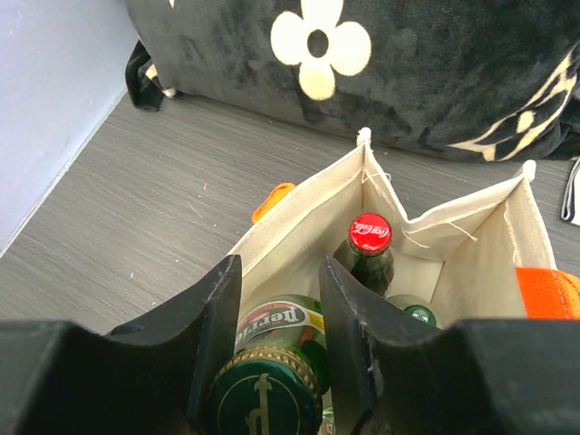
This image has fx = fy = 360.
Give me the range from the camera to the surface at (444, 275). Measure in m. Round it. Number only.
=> 0.42
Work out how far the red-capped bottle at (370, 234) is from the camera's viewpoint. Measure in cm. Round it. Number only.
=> 22
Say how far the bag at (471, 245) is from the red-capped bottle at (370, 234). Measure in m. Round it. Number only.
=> 0.15
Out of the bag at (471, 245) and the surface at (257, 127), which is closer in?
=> bag at (471, 245)
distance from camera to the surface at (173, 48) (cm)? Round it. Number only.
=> 44
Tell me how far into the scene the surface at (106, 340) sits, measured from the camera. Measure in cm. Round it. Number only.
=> 4
